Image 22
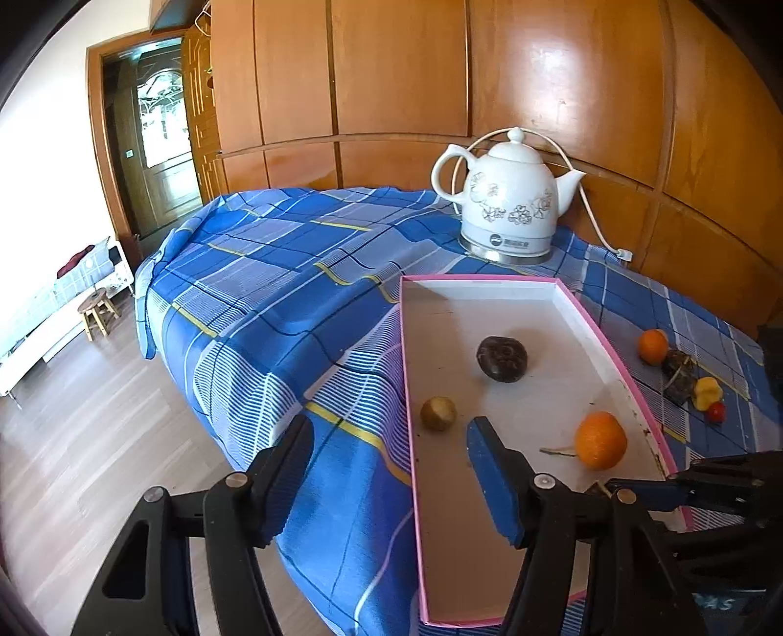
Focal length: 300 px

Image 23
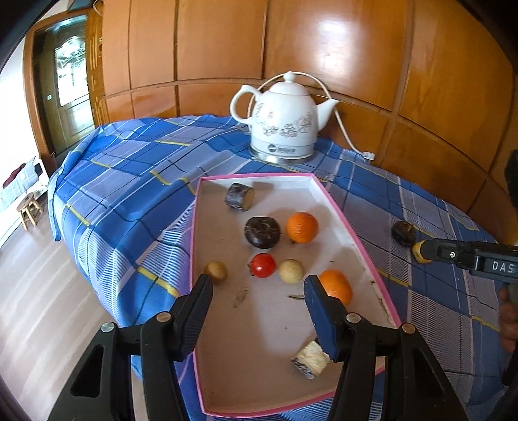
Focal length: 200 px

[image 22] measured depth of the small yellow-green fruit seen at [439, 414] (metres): 0.189
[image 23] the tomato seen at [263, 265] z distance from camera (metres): 0.195
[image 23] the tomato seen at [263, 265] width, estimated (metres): 0.027
